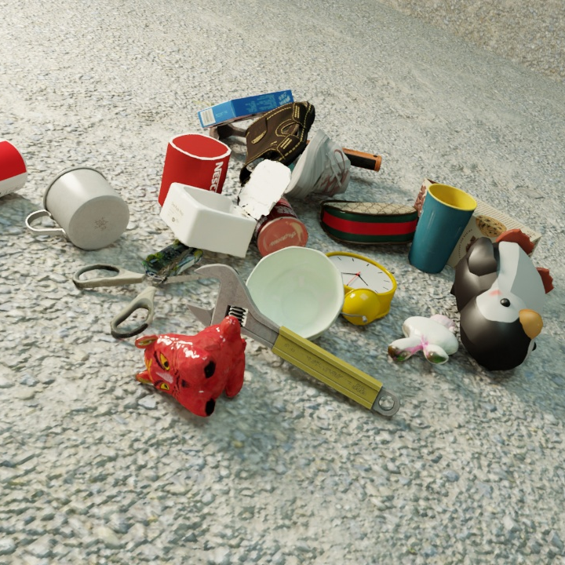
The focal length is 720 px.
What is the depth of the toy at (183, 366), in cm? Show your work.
Edges: (135, 376), (244, 375)
Actual size ≈ 11.1 cm
Size in pixels = √((244 - 135)² + (376 - 375)²) = 109 px
Distance = focal length × actual size / size in pixels = 720 × 11.1 / 109 = 73.3 cm
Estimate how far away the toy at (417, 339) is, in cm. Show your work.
Edges: (388, 345), (458, 345)
Actual size ≈ 8.9 cm
Size in pixels = 458 - 388 = 70 px
Distance = focal length × actual size / size in pixels = 720 × 8.9 / 70 = 91.5 cm
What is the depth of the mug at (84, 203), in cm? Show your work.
Edges: (26, 217), (129, 217)
Actual size ≈ 12.6 cm
Size in pixels = 129 - 26 = 103 px
Distance = focal length × actual size / size in pixels = 720 × 12.6 / 103 = 88.1 cm
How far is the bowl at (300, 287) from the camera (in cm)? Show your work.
Edges: (260, 259), (337, 317)
Actual size ≈ 11.4 cm
Size in pixels = √((337 - 260)² + (317 - 259)²) = 96 px
Distance = focal length × actual size / size in pixels = 720 × 11.4 / 96 = 85.5 cm
